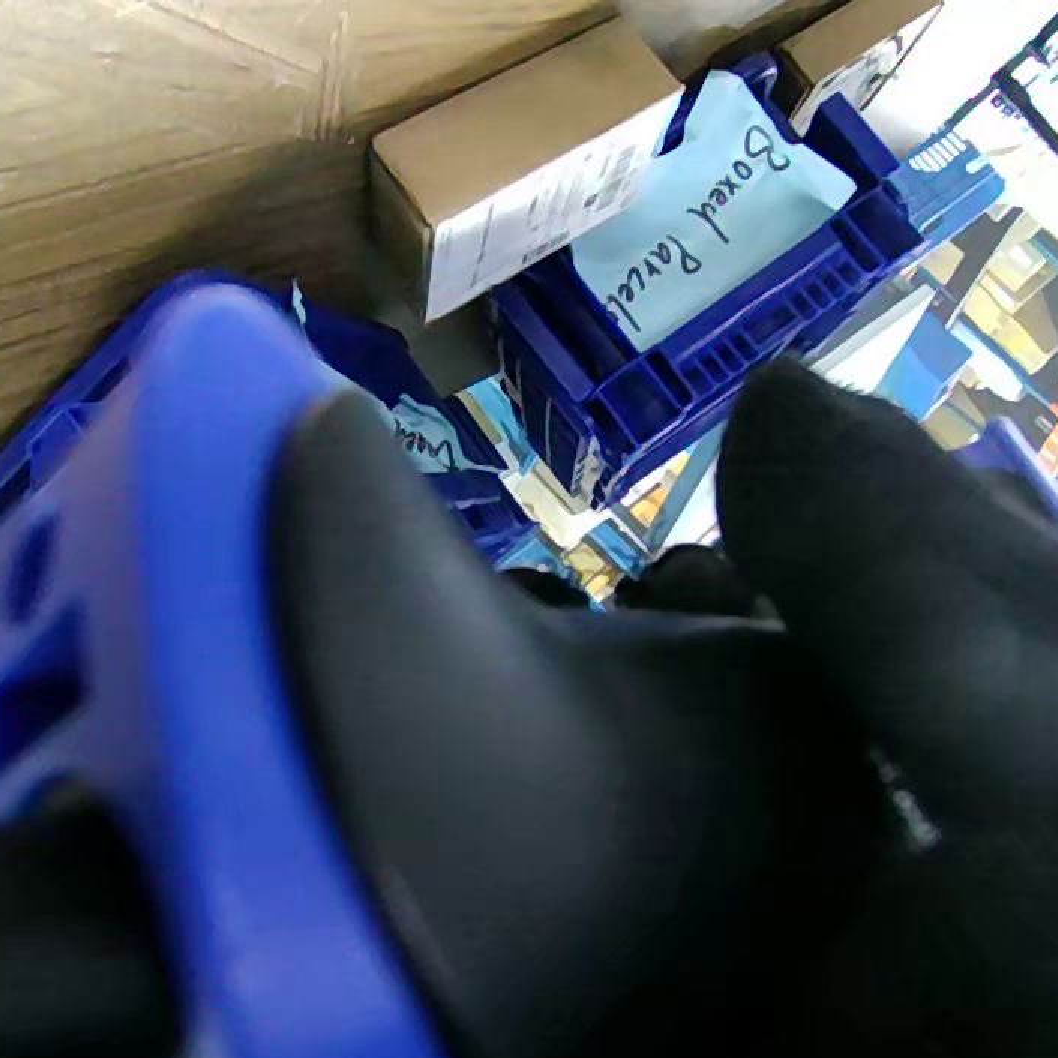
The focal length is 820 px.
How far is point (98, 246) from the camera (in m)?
0.271
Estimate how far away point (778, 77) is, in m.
0.459
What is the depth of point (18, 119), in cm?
21.2
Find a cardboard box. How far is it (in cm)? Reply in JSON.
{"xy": [515, 162], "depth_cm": 31.3}
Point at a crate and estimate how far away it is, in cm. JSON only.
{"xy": [614, 402], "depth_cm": 42.0}
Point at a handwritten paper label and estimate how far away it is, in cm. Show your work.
Position in the image: (742, 192)
Endpoints: (613, 318), (779, 135)
Apparent span = √((779 − 613)² + (318 − 135)²) = 247 px
Physical span ≈ 12.7 cm
Distance = focal length × physical span ÷ apparent span = 820 × 12.7 ÷ 247 = 42.2 cm
